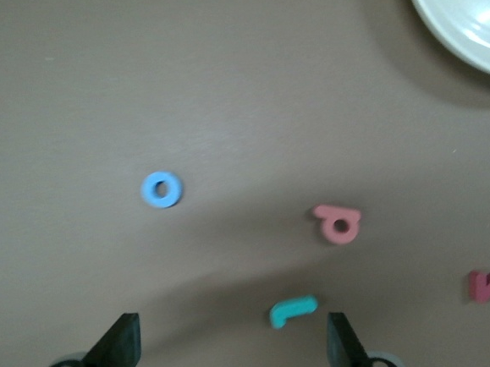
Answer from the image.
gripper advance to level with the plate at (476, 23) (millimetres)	84
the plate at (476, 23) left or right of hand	right
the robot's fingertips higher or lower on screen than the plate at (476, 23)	lower
